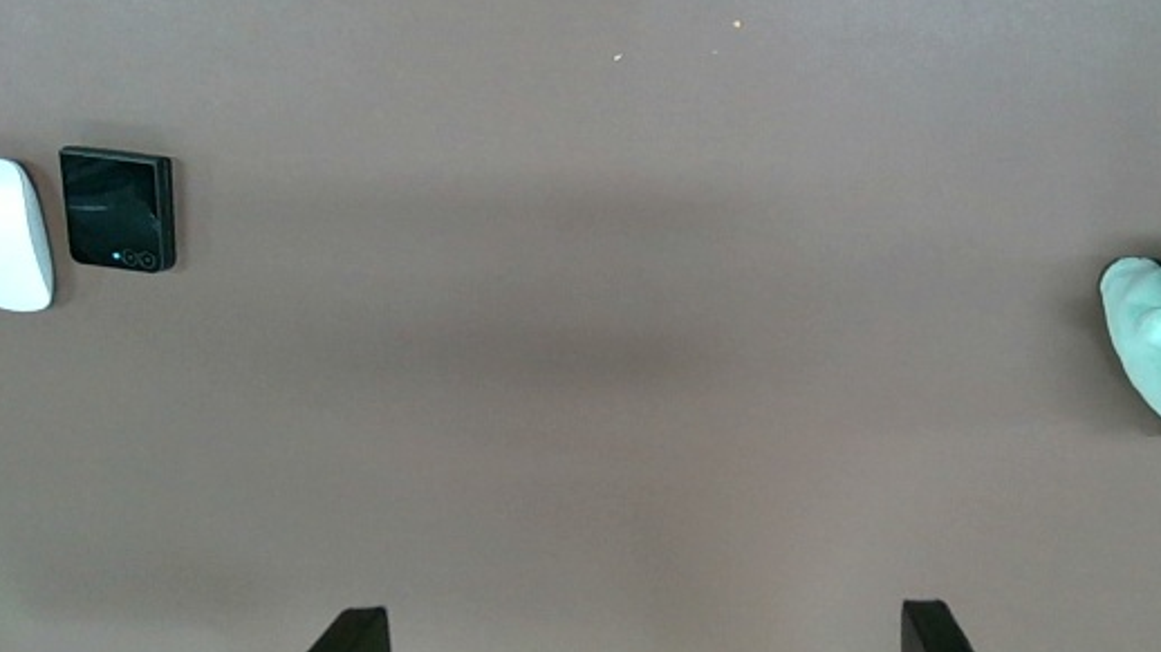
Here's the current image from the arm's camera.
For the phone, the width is 8 centimetres.
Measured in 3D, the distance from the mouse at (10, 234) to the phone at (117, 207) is 8 centimetres.
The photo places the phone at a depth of 61 centimetres.
